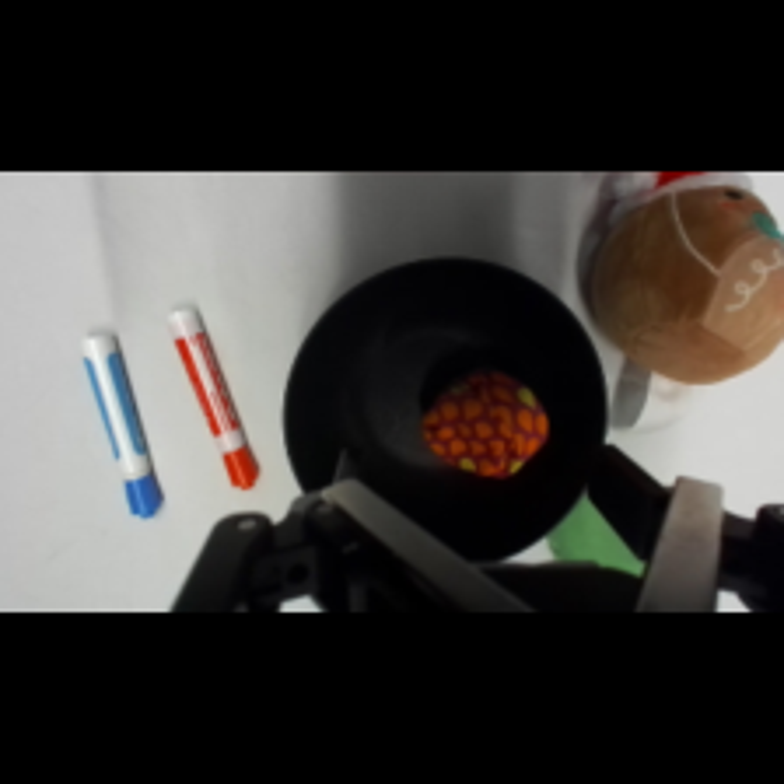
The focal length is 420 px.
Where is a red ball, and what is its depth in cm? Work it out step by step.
Pixel: (484, 421)
Opposite edges: (451, 390), (523, 461)
Size in the image = √((523 − 451)² + (461 − 390)²) = 101 px
Actual size ≈ 5.6 cm
Distance = focal length × actual size / size in the image = 420 × 5.6 / 101 = 23.3 cm
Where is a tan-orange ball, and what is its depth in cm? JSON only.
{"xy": [687, 281], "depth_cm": 20.8}
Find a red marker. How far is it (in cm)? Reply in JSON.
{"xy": [215, 397], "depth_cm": 27.1}
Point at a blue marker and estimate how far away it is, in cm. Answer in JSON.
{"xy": [124, 425], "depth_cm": 27.3}
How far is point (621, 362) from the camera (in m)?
0.29
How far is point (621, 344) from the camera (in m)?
0.26
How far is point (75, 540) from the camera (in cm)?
30.0
